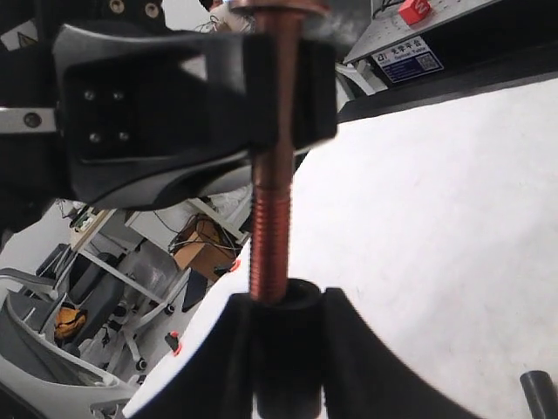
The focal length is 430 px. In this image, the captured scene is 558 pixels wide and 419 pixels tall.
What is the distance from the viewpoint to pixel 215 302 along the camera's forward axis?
67.7cm

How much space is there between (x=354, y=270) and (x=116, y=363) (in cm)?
267.3

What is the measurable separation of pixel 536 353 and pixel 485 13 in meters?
0.448

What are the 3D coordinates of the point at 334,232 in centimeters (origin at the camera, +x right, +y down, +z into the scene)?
(7.1, 5.5, 56.2)

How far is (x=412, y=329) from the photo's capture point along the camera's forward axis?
0.367 metres

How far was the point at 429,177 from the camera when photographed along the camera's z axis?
492mm

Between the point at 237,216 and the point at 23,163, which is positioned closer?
the point at 23,163

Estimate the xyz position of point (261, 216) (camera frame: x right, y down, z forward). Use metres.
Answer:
(-0.004, 0.006, 0.091)

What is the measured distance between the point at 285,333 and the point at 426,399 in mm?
36

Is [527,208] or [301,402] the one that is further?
[527,208]

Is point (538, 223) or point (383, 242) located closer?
point (538, 223)

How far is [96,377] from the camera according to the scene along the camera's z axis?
114.0cm

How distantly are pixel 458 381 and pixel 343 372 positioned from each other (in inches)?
10.89

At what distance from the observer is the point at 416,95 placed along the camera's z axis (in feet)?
2.182

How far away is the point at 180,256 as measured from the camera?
96.36 inches

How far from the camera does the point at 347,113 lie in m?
0.821

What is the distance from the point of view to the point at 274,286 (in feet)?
0.318

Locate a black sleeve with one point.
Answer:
(289, 350)
